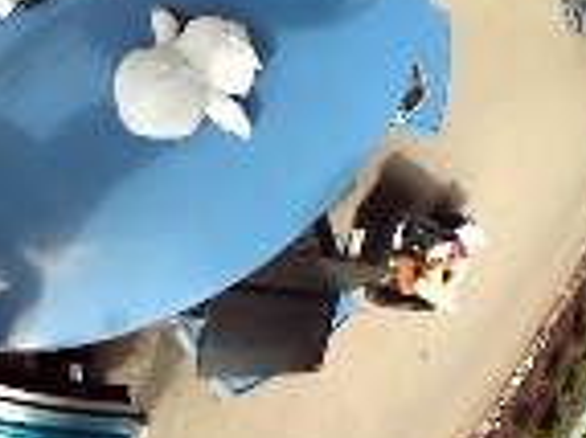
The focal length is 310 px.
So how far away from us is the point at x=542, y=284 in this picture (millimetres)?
3002 mm
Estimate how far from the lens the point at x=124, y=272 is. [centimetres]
31.9 cm
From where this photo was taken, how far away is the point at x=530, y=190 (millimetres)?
2270 mm
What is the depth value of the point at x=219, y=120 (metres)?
0.299 m
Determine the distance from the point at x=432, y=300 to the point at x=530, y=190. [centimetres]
188.4 cm
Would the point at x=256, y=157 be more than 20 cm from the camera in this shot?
yes
